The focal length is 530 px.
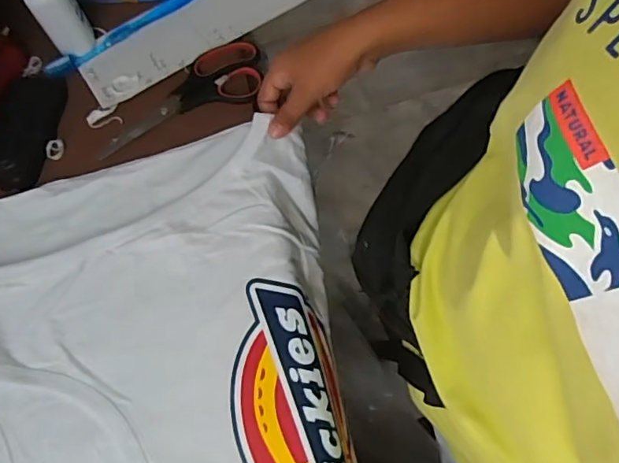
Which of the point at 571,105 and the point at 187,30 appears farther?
the point at 187,30

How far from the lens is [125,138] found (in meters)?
0.500

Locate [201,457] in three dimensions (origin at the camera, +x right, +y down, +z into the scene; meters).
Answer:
(-0.084, 0.174, 0.416)

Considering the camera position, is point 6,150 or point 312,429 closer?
point 312,429

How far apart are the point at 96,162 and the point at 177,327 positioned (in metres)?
0.177

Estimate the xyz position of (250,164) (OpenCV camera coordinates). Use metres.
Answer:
(-0.054, -0.061, 0.485)

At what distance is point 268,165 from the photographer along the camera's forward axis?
489 millimetres

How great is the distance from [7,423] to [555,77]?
1.473 ft

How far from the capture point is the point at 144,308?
0.449m

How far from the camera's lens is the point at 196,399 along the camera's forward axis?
0.429 metres

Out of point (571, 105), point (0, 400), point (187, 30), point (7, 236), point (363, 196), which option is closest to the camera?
point (571, 105)

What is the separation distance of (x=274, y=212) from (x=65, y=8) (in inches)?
10.58

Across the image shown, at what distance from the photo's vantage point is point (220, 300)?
1.483ft

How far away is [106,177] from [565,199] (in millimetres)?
397

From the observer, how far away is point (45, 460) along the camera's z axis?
0.414 m

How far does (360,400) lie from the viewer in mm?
874

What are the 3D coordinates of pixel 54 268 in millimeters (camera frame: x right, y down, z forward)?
(-220, 31, 457)

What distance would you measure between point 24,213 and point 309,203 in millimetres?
259

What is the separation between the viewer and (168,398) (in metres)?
0.427

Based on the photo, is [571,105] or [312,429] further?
[312,429]

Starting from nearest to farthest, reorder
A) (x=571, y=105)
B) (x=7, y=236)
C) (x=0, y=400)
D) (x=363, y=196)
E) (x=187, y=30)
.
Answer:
(x=571, y=105), (x=0, y=400), (x=7, y=236), (x=187, y=30), (x=363, y=196)

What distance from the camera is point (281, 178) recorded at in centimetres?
49.7

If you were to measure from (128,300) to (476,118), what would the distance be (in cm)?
31.7
